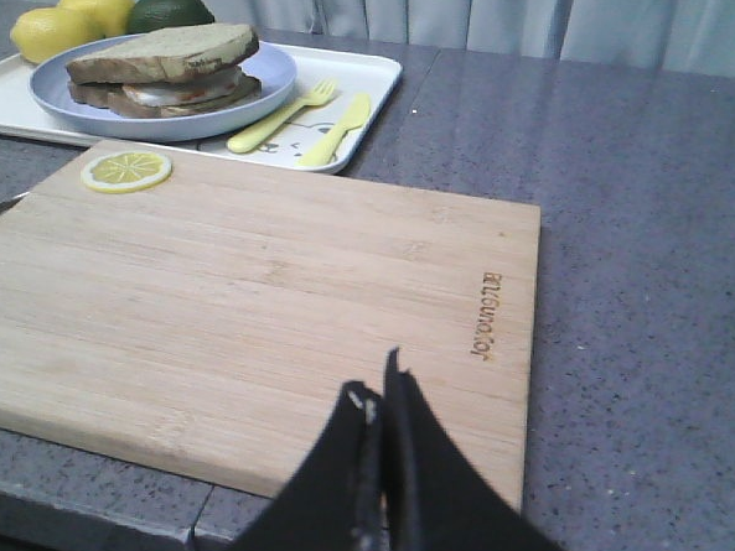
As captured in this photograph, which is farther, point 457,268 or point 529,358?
point 457,268

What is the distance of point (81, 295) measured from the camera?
0.324 meters

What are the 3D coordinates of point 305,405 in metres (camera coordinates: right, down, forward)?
(-0.027, 0.057, 0.269)

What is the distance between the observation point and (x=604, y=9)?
658mm

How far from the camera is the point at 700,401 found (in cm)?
29.9

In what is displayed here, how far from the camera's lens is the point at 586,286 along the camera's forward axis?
368 mm

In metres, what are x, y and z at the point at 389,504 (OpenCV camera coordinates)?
(0.003, 0.035, 0.096)

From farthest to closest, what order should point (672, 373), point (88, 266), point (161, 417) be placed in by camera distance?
point (88, 266) → point (672, 373) → point (161, 417)

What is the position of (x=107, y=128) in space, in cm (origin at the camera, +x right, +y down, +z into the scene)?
(-19.8, -11.2, 46.6)

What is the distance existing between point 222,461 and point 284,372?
0.051 m

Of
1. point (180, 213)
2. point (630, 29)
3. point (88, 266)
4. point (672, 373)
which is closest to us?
point (672, 373)

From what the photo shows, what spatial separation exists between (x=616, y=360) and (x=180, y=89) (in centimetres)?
37.7

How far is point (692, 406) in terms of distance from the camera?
0.973 feet

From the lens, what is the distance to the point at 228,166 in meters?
0.439

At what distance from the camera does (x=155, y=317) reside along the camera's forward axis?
312 mm

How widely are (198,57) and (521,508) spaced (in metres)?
0.390

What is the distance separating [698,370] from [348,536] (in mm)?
303

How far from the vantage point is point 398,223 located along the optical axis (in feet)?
1.267

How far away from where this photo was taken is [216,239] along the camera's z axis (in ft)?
1.205

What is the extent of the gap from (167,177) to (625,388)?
31.6 centimetres

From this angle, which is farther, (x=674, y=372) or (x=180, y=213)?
(x=180, y=213)

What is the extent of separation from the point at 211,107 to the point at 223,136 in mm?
26
